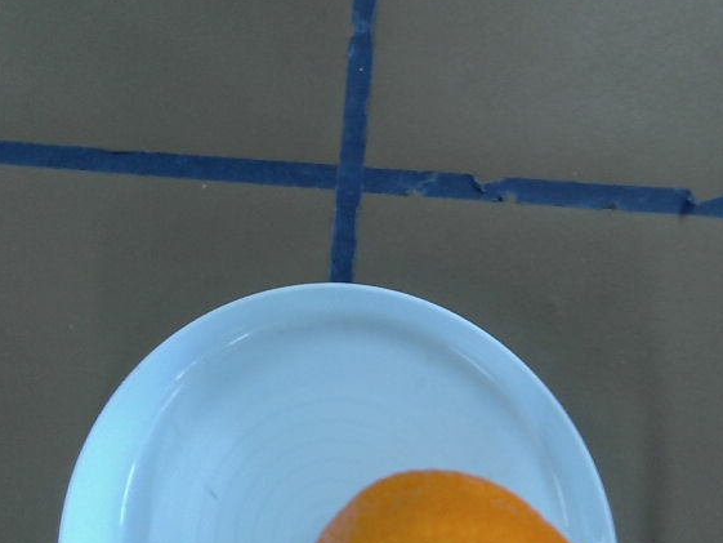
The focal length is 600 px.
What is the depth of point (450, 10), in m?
0.233
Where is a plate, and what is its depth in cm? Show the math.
Pixel: (299, 394)
Opposite edges: (87, 436), (572, 425)
Size in the image = √((572 − 87)² + (436 − 425)²) = 485 px
Real size ≈ 16.7 cm
Distance = focal length × real size ÷ size in the image = 600 × 16.7 ÷ 485 = 20.7 cm
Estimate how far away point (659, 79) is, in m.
0.223
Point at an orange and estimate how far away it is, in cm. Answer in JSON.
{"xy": [422, 525], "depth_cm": 14.2}
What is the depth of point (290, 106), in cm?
23.4
